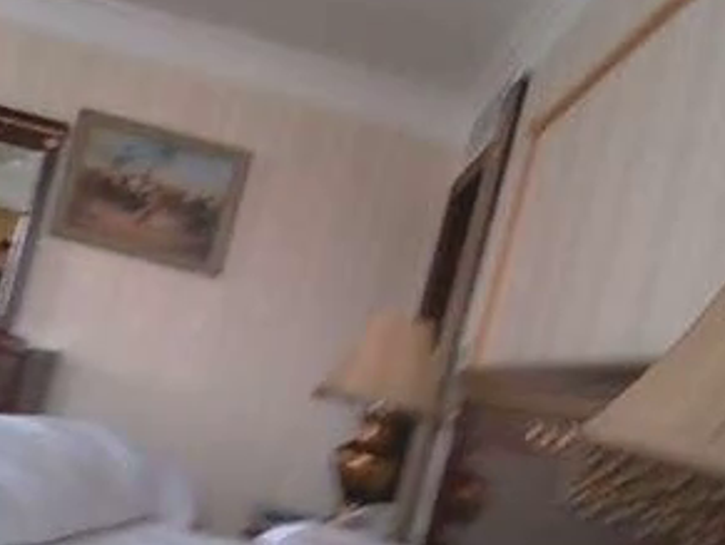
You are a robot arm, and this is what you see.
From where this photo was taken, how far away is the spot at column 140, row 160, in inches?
Approx. 176.2 in

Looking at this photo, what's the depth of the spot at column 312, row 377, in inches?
Approx. 174.5 in

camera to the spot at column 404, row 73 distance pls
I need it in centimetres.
Approx. 449.4 cm

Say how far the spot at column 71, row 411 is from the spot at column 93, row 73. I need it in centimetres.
Approx. 155.1 cm

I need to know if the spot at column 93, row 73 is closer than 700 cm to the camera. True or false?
True

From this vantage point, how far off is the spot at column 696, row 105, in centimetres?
Approx. 177.5 cm

